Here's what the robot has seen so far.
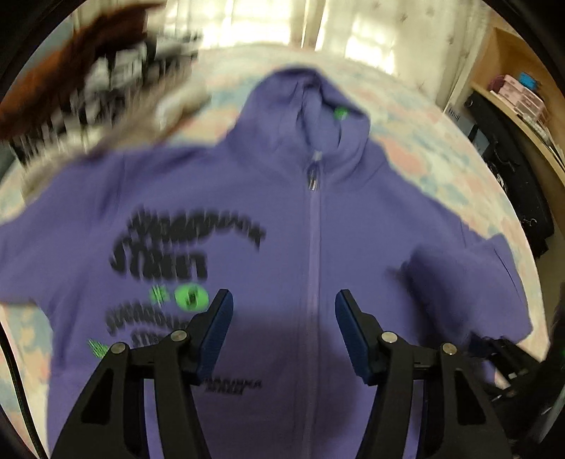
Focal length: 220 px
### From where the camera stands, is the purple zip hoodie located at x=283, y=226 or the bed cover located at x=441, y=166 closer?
The purple zip hoodie.

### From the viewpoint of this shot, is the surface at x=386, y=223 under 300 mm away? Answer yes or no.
Yes.

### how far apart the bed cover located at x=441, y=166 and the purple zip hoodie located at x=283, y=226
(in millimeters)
385 mm.

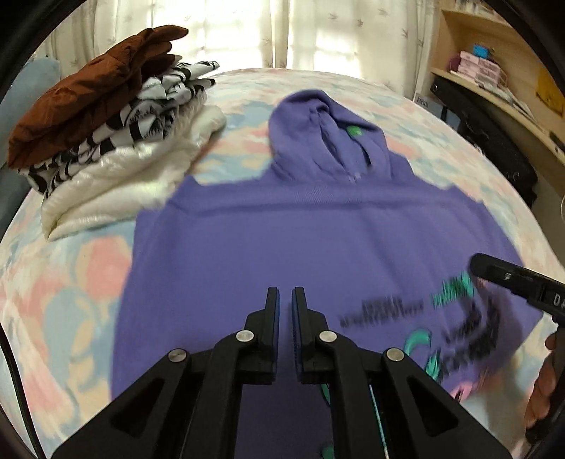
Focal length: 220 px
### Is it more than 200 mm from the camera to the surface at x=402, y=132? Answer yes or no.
Yes.

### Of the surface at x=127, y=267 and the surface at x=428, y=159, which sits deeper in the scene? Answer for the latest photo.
The surface at x=428, y=159.

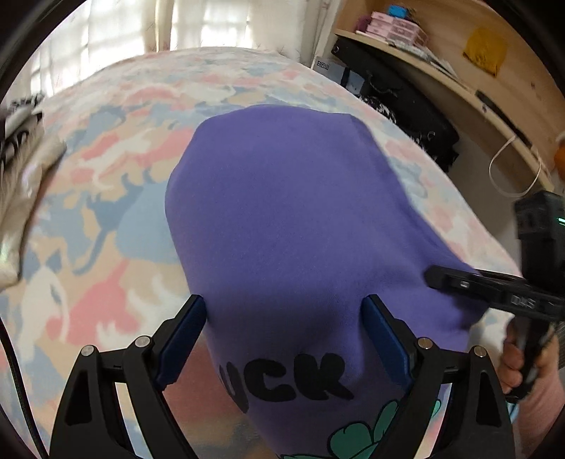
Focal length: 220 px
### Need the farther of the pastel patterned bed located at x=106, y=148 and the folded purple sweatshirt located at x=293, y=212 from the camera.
The pastel patterned bed.

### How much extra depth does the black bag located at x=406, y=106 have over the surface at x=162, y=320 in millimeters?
505 mm.

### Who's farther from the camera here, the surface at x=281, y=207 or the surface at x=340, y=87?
The surface at x=340, y=87.

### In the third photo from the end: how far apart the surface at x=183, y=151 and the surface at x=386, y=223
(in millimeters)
242 mm.

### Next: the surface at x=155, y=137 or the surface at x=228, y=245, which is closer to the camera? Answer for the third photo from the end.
The surface at x=228, y=245.

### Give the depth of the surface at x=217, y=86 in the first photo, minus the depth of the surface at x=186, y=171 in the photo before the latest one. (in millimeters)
86 mm.

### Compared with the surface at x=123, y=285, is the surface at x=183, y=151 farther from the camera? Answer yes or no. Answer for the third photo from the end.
Yes.

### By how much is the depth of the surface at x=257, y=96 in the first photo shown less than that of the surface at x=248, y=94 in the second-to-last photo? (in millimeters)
238 mm.

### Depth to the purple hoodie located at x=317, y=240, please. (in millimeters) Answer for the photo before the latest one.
192 mm.

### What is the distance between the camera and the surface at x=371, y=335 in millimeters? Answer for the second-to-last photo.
148 mm.

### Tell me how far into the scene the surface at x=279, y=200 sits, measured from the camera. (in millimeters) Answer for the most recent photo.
115 mm.

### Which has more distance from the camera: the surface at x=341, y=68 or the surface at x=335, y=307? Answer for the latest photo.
The surface at x=341, y=68.

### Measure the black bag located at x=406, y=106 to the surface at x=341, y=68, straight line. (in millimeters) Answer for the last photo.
421 mm.

